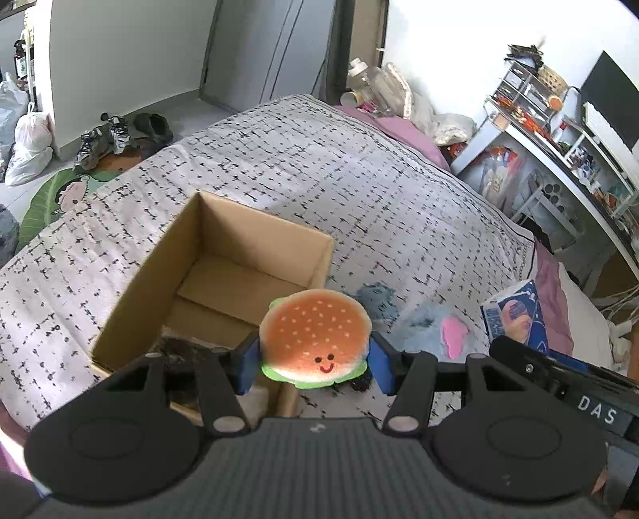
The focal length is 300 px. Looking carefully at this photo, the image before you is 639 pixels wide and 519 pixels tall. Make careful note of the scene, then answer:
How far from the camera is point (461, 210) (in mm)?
600

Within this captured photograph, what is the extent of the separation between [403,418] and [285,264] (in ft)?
0.918

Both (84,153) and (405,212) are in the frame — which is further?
(84,153)

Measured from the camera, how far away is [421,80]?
0.973 meters

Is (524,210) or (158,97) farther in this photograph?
(158,97)

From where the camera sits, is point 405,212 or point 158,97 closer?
point 405,212

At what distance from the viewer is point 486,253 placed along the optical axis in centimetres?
53.1

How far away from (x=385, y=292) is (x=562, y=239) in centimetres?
108.3

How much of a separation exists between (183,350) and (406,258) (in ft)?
1.106

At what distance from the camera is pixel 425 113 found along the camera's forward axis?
846mm

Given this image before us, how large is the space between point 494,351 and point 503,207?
1057 millimetres

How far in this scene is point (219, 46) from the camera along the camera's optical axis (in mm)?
1232

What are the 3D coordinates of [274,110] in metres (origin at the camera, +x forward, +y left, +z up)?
(0.620, 0.096, 0.362)

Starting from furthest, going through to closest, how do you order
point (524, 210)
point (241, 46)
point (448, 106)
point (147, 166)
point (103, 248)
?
1. point (241, 46)
2. point (524, 210)
3. point (448, 106)
4. point (147, 166)
5. point (103, 248)

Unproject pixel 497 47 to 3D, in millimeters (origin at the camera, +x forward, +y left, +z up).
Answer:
(717, -675, 812)

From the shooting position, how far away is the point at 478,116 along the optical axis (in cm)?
93.8

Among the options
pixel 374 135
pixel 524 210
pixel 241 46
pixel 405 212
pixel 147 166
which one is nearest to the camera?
pixel 147 166

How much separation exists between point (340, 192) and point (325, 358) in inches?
16.56

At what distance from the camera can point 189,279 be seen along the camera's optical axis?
0.320 meters

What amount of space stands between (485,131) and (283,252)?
0.688 meters

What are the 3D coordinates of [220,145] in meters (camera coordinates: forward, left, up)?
(0.486, 0.173, 0.217)

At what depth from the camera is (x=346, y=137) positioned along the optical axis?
0.630 meters

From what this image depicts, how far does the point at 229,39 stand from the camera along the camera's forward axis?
1.184 metres
